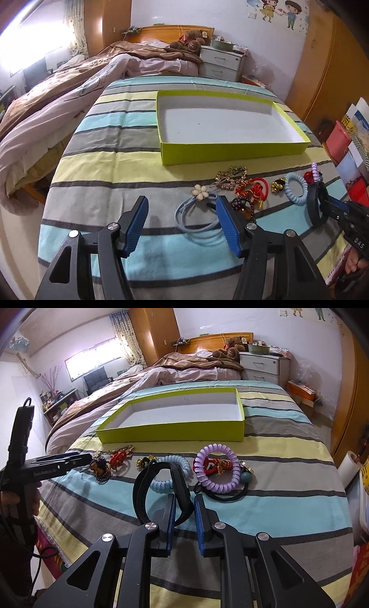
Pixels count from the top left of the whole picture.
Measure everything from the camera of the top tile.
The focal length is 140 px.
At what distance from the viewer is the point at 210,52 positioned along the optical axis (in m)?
1.001

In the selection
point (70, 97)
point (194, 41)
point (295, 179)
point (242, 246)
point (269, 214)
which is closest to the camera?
point (242, 246)

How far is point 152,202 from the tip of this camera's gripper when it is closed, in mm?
33

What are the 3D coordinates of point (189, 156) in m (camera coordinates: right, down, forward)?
(0.007, -0.006, 0.163)

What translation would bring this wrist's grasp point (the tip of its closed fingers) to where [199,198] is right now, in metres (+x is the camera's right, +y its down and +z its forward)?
(0.016, 0.001, 0.002)

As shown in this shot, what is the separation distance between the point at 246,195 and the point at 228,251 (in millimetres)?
66

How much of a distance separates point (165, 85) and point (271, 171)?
1.046 ft

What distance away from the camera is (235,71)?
3.407 ft

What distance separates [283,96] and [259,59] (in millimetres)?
530

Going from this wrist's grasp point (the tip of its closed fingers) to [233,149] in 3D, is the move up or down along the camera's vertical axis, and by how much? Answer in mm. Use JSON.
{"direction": "up", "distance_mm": 50}

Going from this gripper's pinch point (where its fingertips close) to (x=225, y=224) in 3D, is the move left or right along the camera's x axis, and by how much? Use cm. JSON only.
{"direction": "right", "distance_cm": 2.9}

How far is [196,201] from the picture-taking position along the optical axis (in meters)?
0.143

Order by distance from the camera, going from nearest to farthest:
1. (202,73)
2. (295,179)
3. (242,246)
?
(242,246), (295,179), (202,73)

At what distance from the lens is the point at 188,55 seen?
3.379 feet

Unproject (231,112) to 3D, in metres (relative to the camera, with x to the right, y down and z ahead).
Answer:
(0.099, -0.098, 0.264)

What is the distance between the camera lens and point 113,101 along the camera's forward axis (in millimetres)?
265

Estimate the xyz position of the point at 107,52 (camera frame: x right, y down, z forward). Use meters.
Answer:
(-1.043, -1.502, 1.316)

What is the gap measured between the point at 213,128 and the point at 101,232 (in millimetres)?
210

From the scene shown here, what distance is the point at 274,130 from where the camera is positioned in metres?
0.248

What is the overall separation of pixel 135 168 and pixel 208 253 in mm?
122

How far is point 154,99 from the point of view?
27.8 cm

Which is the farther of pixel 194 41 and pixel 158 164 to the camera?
pixel 194 41

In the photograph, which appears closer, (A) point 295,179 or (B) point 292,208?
(B) point 292,208

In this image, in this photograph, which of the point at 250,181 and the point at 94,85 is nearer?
the point at 250,181

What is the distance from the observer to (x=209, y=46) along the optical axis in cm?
101.7

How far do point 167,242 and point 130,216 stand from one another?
0.168ft

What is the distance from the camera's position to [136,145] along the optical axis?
0.184 meters
